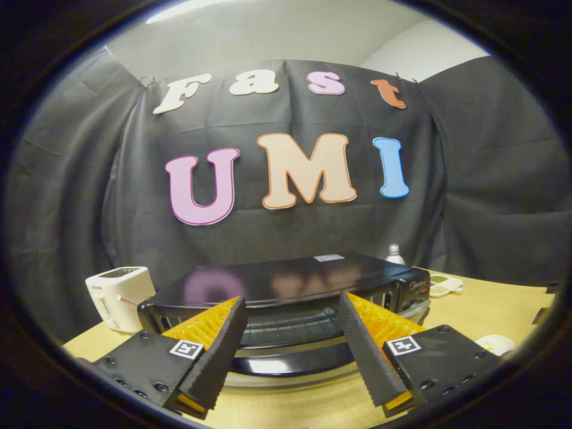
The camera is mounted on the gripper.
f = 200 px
What's the distance from my viewpoint to the spot at pixel (280, 89) (cm)? Just the number.
Answer:
71.3
The spot at pixel (453, 267) is how far from the camera (cm)? Just the number.
Answer:
71.2
Looking at this photo, what's the depth of the spot at pixel (229, 207) (cm)? Just the number.
Answer:
65.1
What depth does the camera see the spot at pixel (457, 171) at (cm)? Just the number.
Answer:
70.7
distance from camera to the spot at pixel (177, 263) (cm)? Just the number.
Answer:
63.4
How far back from the lens is the spot at pixel (319, 208) (cm)? Just the number.
Answer:
67.6
